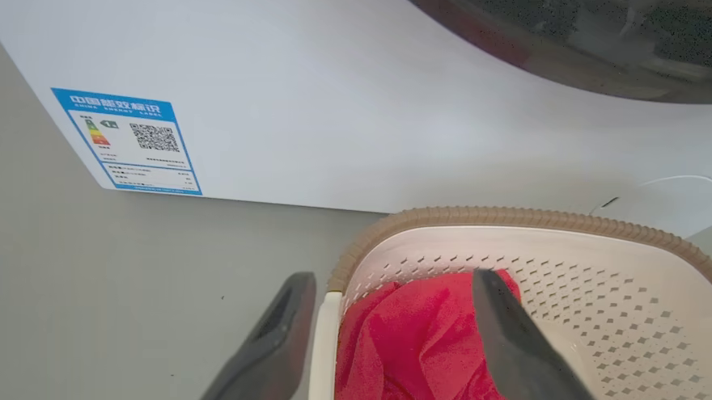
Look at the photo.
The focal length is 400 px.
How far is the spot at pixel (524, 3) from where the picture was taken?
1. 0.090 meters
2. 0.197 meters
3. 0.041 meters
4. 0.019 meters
2.
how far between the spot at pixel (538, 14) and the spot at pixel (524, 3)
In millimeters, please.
10 millimeters
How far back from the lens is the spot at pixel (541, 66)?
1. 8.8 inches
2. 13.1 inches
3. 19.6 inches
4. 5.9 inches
1.
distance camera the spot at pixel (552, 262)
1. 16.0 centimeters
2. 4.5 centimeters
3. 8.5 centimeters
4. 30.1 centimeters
4.
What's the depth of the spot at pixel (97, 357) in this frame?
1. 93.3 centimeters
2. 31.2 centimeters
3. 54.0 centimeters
2.
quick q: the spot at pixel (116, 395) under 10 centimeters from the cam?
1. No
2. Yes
1.
